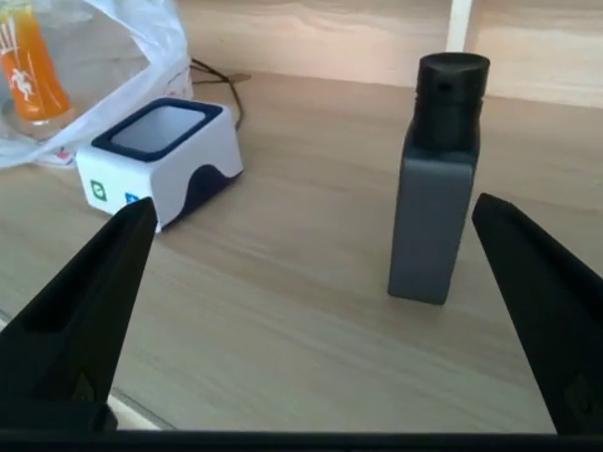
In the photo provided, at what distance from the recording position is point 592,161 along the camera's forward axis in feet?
1.231

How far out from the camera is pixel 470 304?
260 mm

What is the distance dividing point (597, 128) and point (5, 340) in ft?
1.657

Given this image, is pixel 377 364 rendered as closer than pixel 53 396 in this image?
No

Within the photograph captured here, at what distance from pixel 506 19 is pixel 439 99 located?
0.355 metres

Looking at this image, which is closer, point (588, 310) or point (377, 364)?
point (588, 310)

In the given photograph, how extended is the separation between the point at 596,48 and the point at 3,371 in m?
0.540

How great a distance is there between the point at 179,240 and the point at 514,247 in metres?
0.272

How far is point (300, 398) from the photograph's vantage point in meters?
0.219

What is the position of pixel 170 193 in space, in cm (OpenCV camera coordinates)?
(-10.3, -2.5, 31.8)

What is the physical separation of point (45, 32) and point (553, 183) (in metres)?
0.608

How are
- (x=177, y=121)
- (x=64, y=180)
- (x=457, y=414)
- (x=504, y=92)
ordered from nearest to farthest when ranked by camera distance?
(x=457, y=414) < (x=177, y=121) < (x=64, y=180) < (x=504, y=92)

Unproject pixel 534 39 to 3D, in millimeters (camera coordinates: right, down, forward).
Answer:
(249, -200, 446)

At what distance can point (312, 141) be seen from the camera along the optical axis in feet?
1.490

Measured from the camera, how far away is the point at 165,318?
10.53 inches

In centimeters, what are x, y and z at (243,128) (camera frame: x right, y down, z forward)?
(-7.1, -11.8, 49.8)

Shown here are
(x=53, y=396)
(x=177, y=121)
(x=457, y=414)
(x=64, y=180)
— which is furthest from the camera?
(x=64, y=180)

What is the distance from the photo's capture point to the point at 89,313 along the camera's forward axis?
3.12 inches

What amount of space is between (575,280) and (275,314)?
0.195 metres

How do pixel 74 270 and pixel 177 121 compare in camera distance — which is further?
pixel 177 121

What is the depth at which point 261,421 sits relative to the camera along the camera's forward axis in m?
0.211

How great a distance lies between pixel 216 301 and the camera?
0.275m

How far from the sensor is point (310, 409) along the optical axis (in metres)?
0.214
